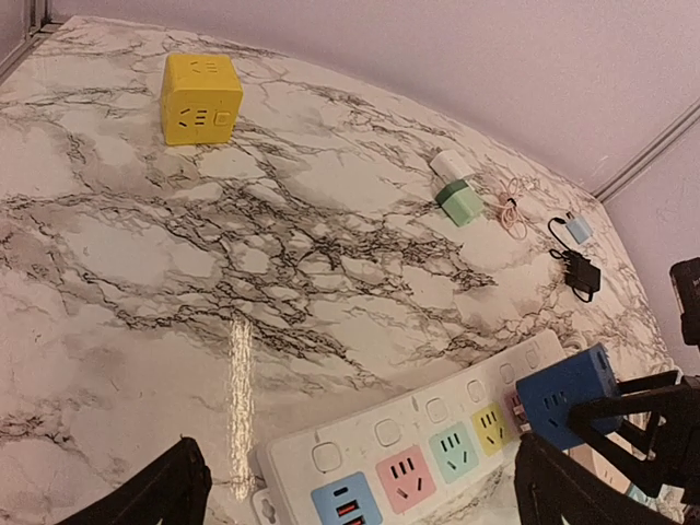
Approaching the blue cube plug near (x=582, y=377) to sweep it over to the white power strip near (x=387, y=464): come at it from the right or left, in camera terms? Return JSON.
Answer: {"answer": "right"}
Which has fewer pixel columns between it and the image's right edge: the blue cube plug or the white power strip? Return JSON.
Answer: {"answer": "the blue cube plug"}
